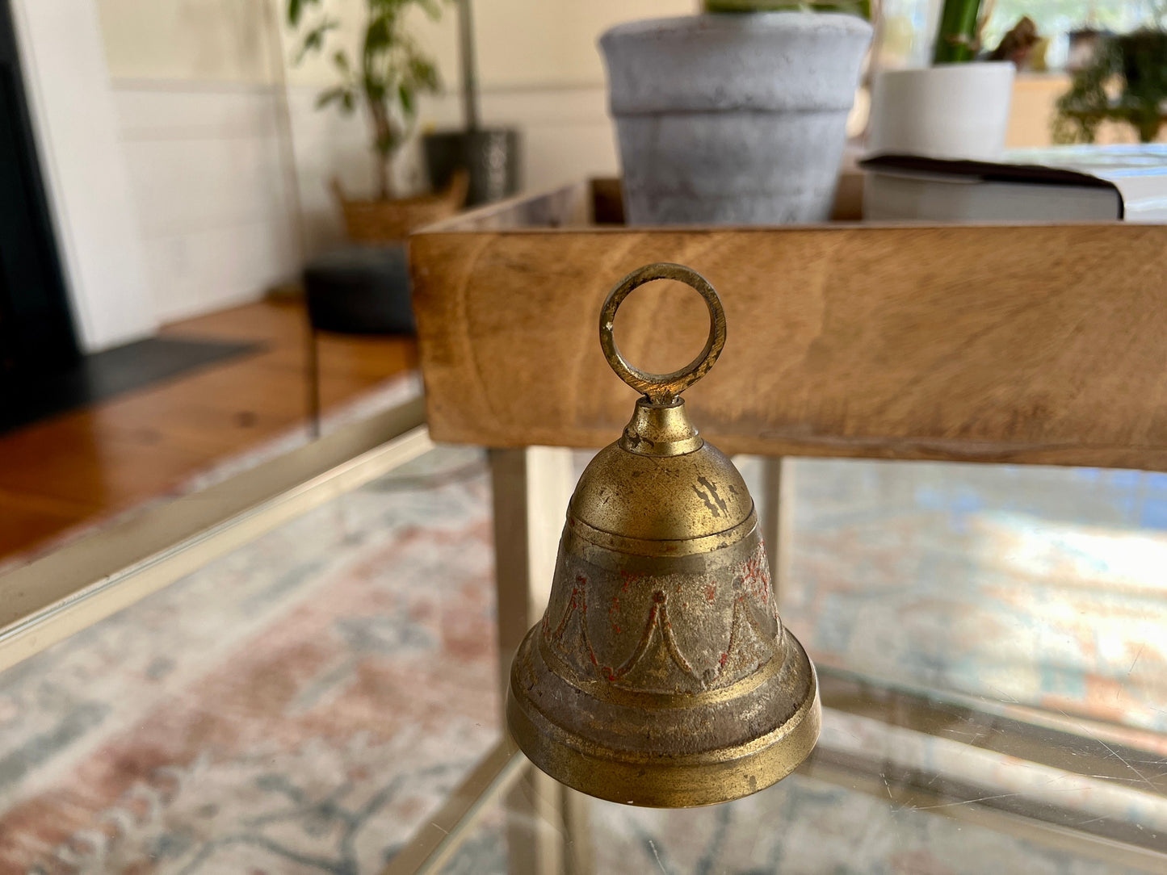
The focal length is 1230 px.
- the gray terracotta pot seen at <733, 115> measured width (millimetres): 120
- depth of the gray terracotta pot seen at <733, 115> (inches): 24
